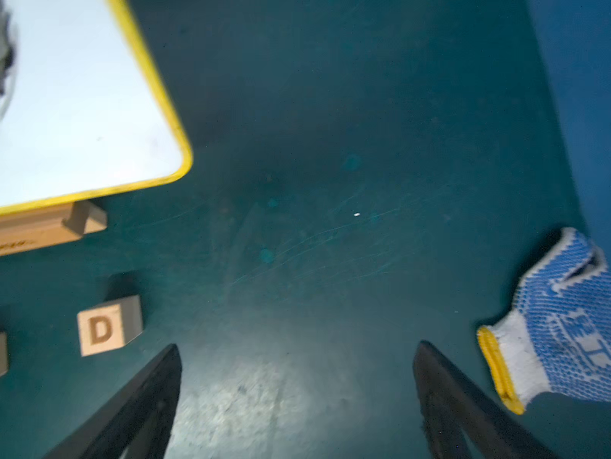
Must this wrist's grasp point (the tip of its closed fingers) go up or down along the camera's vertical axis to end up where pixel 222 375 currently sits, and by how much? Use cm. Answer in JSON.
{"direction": "down", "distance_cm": 7.0}

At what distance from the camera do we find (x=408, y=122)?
0.266 metres

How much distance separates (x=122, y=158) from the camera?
0.149m

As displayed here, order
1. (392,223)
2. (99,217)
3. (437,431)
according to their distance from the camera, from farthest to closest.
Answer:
(392,223) > (99,217) > (437,431)

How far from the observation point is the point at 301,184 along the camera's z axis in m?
0.245

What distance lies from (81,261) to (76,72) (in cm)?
16.2

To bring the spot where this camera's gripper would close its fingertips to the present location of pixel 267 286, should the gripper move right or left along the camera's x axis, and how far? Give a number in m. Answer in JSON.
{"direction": "left", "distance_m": 0.034}

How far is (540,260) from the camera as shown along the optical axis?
0.907 ft

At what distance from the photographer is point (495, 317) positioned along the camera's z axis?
10.45 inches

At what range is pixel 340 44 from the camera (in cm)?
26.0

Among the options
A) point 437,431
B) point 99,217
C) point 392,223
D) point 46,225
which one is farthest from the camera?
point 392,223

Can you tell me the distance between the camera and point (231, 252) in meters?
0.230

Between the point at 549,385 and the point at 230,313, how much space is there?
0.296m

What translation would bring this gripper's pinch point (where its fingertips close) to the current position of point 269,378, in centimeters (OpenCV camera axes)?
(-3.1, 7.4, 13.3)

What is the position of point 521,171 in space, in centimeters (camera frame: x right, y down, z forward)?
(22.3, -5.7, 28.2)

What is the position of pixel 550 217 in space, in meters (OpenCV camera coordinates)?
(0.252, -0.012, 0.283)

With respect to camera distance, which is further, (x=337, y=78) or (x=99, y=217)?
(x=337, y=78)

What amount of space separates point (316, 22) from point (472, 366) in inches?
13.77

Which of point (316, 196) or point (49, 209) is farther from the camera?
point (316, 196)

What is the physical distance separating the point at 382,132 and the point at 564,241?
0.206 m

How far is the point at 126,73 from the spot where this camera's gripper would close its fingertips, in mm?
147

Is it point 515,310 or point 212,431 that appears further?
point 515,310

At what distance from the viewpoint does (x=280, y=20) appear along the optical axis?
9.90 inches

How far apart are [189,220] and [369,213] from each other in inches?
6.65

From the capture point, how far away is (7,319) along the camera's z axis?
198mm

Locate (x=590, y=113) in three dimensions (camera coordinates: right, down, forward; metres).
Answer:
(0.287, -0.110, 0.276)

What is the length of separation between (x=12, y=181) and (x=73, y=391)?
164mm
